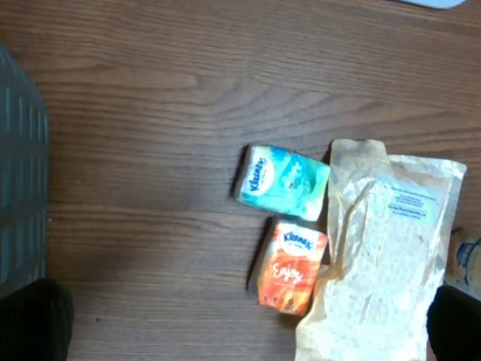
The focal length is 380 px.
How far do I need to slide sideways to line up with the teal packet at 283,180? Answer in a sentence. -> The off-center distance of the teal packet at 283,180 from the gripper centerline is 3.1 cm right.
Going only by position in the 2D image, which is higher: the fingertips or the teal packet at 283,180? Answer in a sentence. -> The teal packet at 283,180 is higher in the 2D image.
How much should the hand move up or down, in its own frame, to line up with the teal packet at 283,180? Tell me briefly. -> Shift 8.1 cm down.
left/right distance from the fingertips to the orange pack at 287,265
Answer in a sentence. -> The left/right displacement of the orange pack at 287,265 relative to the tool tip is 3.5 cm right.
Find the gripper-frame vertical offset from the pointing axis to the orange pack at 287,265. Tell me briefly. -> Go 15.0 cm down.
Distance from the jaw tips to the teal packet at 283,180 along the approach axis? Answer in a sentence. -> Moving straight along its axis, the tool tip reaches the level of the teal packet at 283,180 after 21.9 cm.
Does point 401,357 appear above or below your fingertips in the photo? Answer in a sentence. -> In the photo, point 401,357 is below the fingertips.
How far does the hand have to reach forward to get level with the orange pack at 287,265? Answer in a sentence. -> The forward distance from the fingertips along the tool axis to the orange pack at 287,265 is 19.0 cm.
